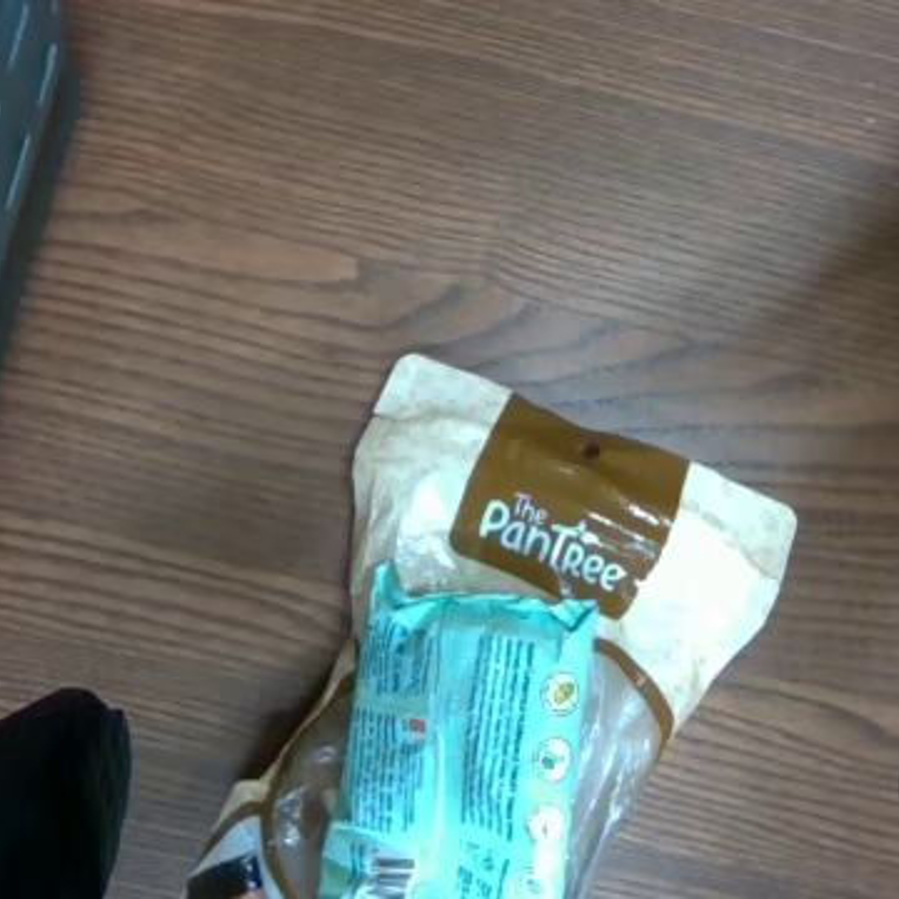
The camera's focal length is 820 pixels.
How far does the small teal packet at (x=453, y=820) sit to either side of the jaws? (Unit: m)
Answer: The horizontal offset in the image from the tool tip to the small teal packet at (x=453, y=820) is 0.014 m to the left.
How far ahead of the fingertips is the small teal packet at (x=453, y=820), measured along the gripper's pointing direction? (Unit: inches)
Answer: The gripper's remaining advance to be level with the small teal packet at (x=453, y=820) is 4.0 in.
